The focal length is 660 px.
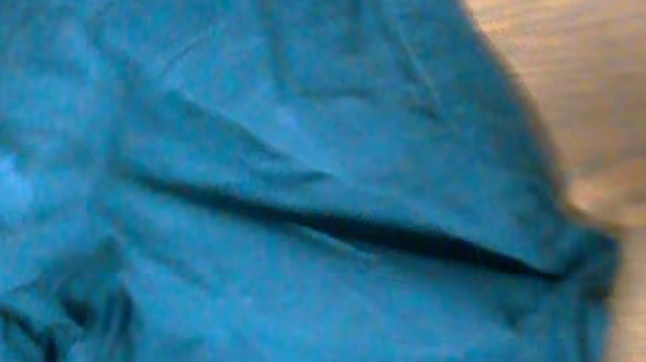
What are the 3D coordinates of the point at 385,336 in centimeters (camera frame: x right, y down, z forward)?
(3.2, 8.0, 32.6)

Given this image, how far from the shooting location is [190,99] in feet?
1.332

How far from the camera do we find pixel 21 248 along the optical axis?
1.371ft

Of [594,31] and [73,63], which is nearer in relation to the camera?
[594,31]

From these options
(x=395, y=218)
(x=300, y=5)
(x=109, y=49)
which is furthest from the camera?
(x=109, y=49)

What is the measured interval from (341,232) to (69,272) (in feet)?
0.571

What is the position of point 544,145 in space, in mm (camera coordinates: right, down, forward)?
(115, -18, 340)

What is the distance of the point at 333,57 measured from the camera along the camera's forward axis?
38.7 cm

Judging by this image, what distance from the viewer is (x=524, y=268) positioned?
318mm

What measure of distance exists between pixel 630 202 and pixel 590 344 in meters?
0.074

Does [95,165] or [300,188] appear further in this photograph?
[95,165]

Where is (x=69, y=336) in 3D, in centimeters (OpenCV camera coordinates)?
(-15.0, 9.3, 38.2)

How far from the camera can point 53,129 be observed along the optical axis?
44.4 cm

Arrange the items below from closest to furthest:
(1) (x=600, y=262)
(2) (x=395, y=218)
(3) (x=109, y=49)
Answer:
(1) (x=600, y=262) < (2) (x=395, y=218) < (3) (x=109, y=49)

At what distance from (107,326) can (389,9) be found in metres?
0.248

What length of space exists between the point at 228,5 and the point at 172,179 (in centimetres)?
11.3

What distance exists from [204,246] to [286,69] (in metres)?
0.113

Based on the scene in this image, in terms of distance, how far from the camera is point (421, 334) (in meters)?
0.321

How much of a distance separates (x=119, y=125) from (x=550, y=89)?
10.32 inches

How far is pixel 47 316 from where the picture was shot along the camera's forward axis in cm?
39.2

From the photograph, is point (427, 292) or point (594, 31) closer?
point (427, 292)

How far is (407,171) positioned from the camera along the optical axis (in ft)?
1.164

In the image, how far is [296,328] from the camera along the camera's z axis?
0.342m
